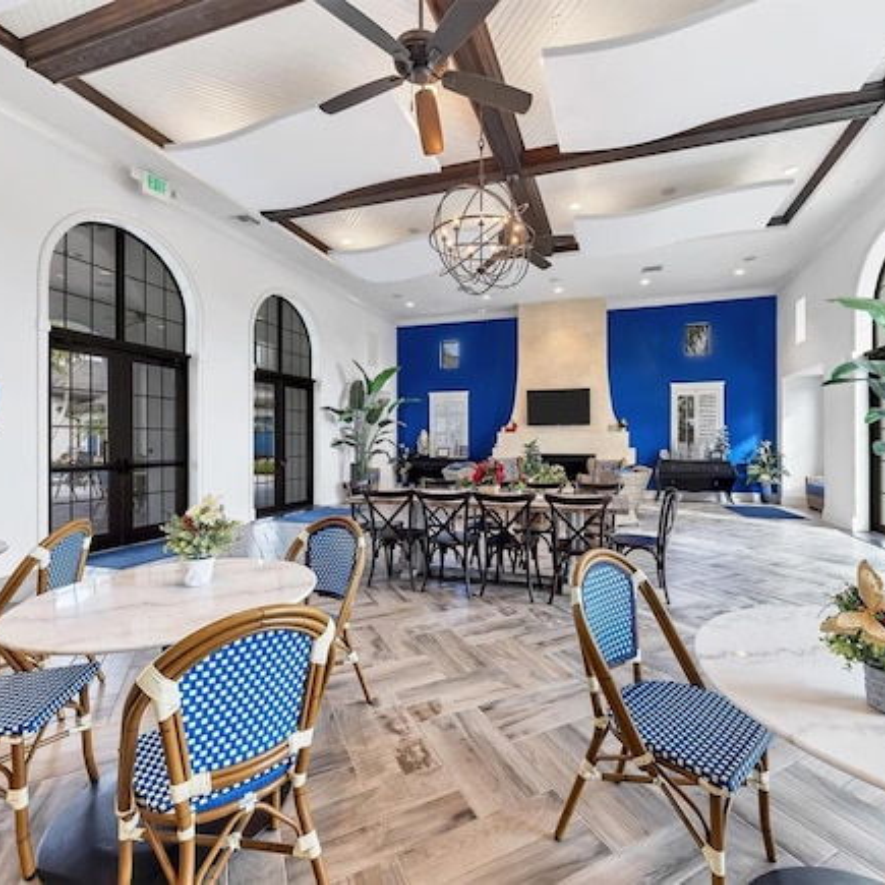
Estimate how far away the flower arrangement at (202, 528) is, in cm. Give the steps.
Edge pixels: (163, 527), (240, 527)
Physical size ≈ 31.5 cm
Apparent size = 240 - 163 = 77 px
Focal length ≈ 530 px
Distance from the camera = focal length * physical size / apparent size = 530 * 31.5 / 77 = 216.8 cm
